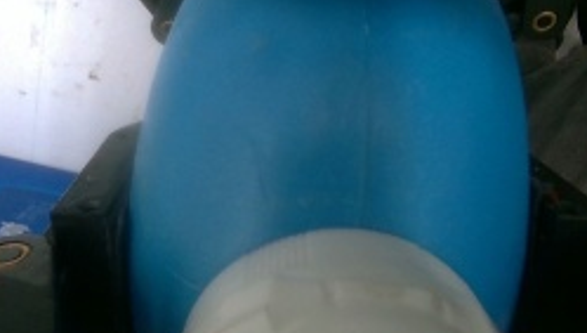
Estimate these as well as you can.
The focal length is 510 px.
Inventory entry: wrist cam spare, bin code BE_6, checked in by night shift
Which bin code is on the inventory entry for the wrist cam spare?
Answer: BE_6
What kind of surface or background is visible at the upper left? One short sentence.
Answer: There's a pale, whitish surface with a few dark specks or smudges on it.
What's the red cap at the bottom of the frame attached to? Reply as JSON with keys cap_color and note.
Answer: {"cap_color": "white", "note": "The rounded cap-like part isn't red; it's whitish, and it sits against a smooth blue object."}
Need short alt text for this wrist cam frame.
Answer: Close-up between dark gripper parts
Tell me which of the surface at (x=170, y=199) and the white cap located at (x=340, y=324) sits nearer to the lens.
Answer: white cap located at (x=340, y=324)
